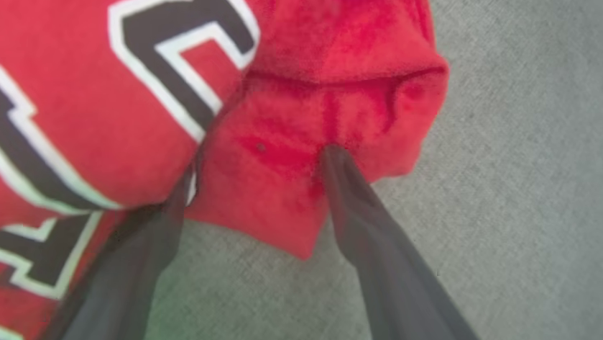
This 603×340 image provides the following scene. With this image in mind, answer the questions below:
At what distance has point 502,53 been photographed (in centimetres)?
14.9

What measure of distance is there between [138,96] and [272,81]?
0.045 metres

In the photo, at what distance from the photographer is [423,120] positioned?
0.109 m

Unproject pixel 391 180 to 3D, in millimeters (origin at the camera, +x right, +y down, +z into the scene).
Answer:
(29, 3, 120)

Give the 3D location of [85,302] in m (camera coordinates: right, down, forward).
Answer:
(-0.037, 0.023, 0.060)

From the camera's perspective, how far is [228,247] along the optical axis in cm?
9.9

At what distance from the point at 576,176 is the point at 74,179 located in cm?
18.3

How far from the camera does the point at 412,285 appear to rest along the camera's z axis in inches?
2.62

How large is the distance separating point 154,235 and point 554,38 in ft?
0.627

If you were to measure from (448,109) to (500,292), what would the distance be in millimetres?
67

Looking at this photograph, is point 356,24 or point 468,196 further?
point 468,196

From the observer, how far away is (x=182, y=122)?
2.56 inches

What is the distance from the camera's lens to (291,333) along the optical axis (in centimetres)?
10.1

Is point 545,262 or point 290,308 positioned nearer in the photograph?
point 290,308

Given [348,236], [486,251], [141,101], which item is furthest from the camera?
[486,251]

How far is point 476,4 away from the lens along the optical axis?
148mm

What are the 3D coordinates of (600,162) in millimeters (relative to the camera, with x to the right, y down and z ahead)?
(134, -3, 163)

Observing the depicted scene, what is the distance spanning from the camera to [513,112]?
0.480 ft

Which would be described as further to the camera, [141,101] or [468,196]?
[468,196]

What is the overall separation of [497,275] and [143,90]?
130mm

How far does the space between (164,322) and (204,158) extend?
0.043m

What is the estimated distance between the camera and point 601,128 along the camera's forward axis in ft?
0.551

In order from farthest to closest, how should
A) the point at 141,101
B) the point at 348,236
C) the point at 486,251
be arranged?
the point at 486,251 > the point at 348,236 > the point at 141,101
